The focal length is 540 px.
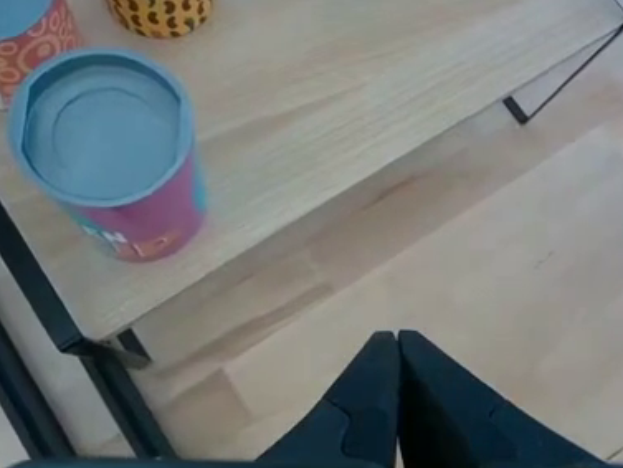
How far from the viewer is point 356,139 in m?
0.309

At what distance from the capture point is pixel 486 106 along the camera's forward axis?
32.9cm

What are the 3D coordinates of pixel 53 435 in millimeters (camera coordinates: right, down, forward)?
(-172, 135, 359)

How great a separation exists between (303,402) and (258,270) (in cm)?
10.9

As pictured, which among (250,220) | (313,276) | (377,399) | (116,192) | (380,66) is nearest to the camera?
(377,399)

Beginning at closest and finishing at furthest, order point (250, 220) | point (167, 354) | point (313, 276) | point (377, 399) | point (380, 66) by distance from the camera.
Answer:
point (377, 399) < point (250, 220) < point (380, 66) < point (167, 354) < point (313, 276)

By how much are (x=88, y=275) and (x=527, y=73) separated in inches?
11.26

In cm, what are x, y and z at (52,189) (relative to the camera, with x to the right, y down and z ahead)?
(-8.8, -1.5, 18.8)

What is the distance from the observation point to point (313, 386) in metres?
0.408

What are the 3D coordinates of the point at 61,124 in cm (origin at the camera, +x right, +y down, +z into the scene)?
(-9.0, -3.9, 20.1)

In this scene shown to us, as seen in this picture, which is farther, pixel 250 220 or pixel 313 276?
pixel 313 276

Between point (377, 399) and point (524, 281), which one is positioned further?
point (524, 281)

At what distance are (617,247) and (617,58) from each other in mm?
206

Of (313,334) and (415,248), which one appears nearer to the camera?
(313,334)

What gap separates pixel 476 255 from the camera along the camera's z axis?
45.8 centimetres

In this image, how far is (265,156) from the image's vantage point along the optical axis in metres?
0.299

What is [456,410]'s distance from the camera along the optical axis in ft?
0.224

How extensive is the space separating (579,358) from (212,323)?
311mm

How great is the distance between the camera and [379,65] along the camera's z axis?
1.069 ft

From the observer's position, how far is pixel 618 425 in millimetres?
430

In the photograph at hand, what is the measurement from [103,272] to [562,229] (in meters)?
0.393

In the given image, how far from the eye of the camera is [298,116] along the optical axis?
309mm

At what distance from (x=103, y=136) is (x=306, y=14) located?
0.176m
